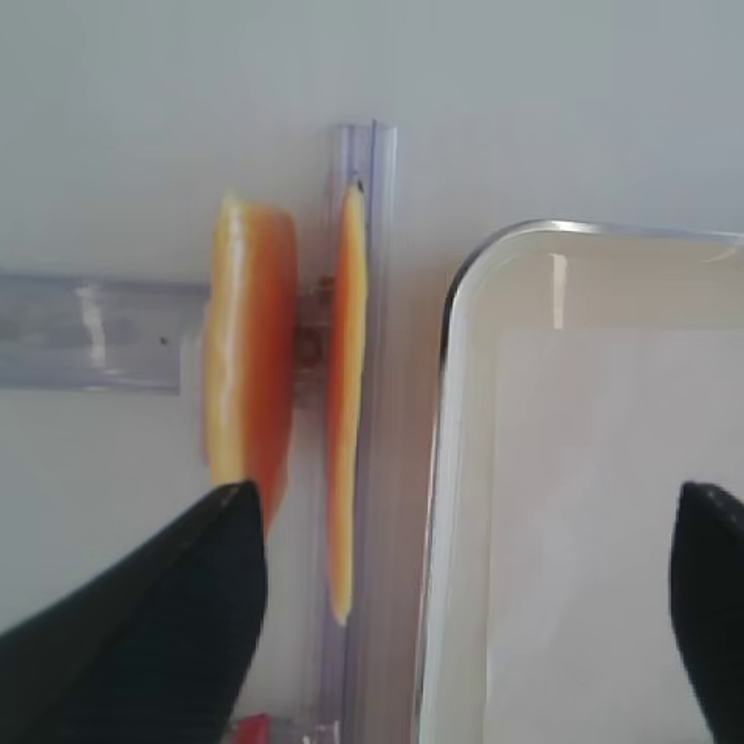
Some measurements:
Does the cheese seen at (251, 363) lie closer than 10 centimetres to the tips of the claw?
Yes
